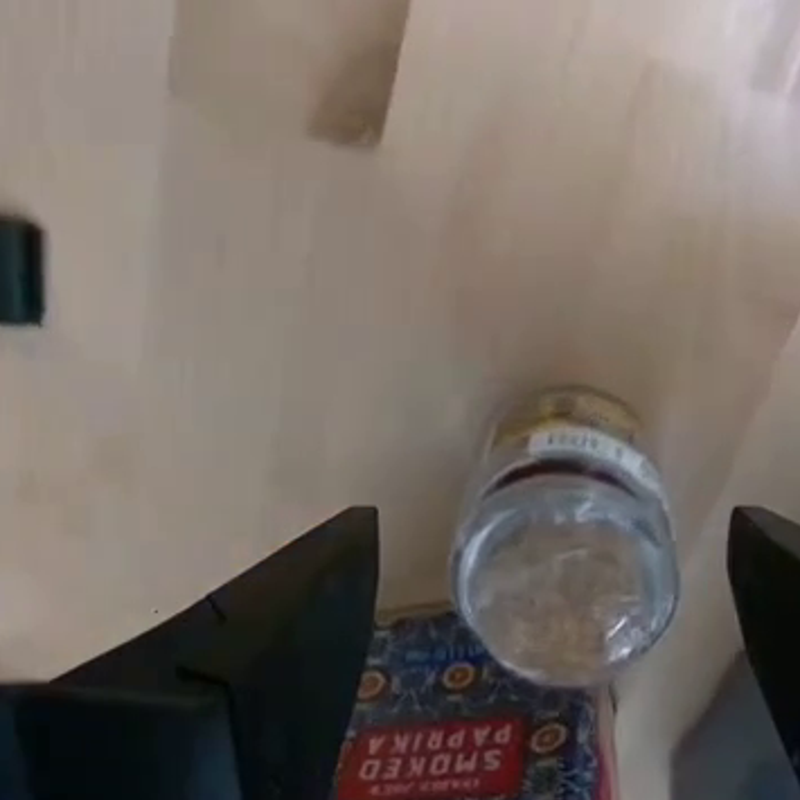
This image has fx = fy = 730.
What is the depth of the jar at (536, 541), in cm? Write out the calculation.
Actual size ≈ 3.7 cm
Endpoints: (455, 551), (669, 525)
Size in the image = √((669 − 455)² + (551 − 525)²) = 216 px
Depth = focal length × actual size ÷ size in the image = 730 × 3.7 ÷ 216 = 12.5 cm
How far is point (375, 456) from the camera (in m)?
0.18
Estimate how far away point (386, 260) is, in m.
0.16
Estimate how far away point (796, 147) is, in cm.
14.0
